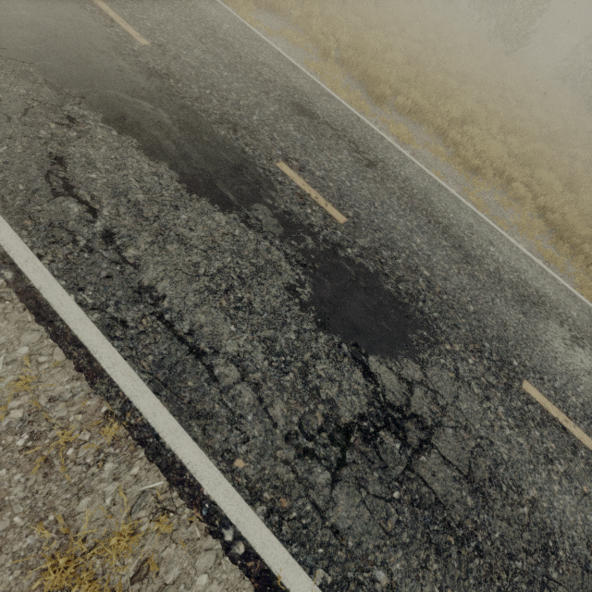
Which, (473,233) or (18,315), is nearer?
(18,315)

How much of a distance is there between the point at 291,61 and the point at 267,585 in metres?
9.75

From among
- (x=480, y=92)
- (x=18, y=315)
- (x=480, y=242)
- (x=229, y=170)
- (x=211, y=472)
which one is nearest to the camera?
(x=211, y=472)

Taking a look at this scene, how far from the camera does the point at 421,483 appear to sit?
10.0ft

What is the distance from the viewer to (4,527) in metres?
2.14

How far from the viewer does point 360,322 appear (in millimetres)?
3816

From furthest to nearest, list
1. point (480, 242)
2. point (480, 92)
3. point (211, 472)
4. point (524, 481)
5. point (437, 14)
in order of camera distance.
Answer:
point (437, 14) > point (480, 92) > point (480, 242) > point (524, 481) > point (211, 472)

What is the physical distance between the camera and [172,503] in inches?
97.7

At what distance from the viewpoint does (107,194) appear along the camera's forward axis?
3600 millimetres

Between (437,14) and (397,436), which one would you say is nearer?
(397,436)

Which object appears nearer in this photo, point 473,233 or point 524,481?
point 524,481

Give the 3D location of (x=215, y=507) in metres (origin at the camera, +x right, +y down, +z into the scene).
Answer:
(-0.67, 1.77, 2.48)

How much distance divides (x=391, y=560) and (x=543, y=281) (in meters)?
5.97

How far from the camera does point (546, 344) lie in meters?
4.86

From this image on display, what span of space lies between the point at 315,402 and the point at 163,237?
8.54 ft

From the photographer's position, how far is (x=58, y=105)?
405 cm

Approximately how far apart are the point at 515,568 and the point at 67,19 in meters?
9.82

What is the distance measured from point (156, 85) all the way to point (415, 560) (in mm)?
7192

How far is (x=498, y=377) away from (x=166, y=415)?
4216mm

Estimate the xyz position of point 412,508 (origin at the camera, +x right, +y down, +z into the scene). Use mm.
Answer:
(1141, 2087, 2910)

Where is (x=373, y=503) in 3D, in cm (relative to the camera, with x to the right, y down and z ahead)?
(74, 198, 282)

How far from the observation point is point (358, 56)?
9.09 metres

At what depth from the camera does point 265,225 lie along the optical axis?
163 inches
